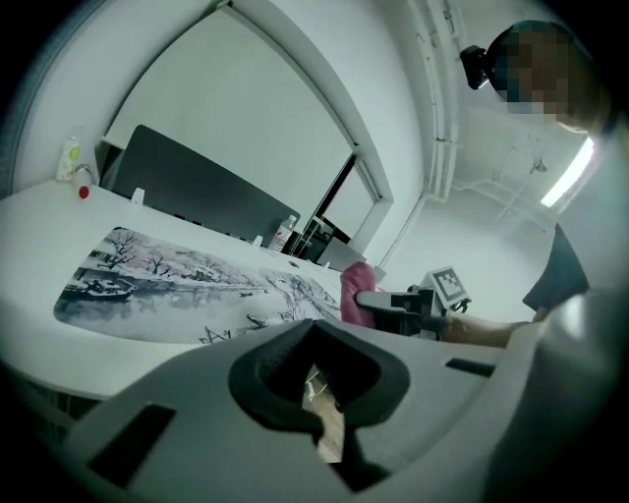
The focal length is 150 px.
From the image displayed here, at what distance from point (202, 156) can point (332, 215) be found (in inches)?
44.87

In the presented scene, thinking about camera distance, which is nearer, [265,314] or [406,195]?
[265,314]

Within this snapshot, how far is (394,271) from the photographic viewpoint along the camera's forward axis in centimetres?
258.6

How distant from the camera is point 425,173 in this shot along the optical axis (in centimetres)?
215.1

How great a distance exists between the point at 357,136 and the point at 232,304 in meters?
1.326

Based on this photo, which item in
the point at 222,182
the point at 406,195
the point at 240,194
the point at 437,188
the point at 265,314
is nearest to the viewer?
the point at 265,314

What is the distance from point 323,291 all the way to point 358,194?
1.181 m

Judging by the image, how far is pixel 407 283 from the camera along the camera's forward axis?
2411 mm

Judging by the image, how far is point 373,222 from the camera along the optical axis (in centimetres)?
174.4

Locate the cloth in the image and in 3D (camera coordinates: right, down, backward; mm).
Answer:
(353, 291), at (64, 70, -240)

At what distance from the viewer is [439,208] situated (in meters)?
2.351

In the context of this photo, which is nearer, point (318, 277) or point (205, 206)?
point (205, 206)

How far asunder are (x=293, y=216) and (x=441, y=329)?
68.2 cm

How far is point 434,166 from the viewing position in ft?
6.063

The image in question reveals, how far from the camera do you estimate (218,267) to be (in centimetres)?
37.6

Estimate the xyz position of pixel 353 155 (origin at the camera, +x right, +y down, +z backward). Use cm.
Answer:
(35.8, -88.0, -122.9)

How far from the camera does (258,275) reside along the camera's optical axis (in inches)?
18.99

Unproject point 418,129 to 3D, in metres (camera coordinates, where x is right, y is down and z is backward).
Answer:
(1.303, -1.526, -1.335)
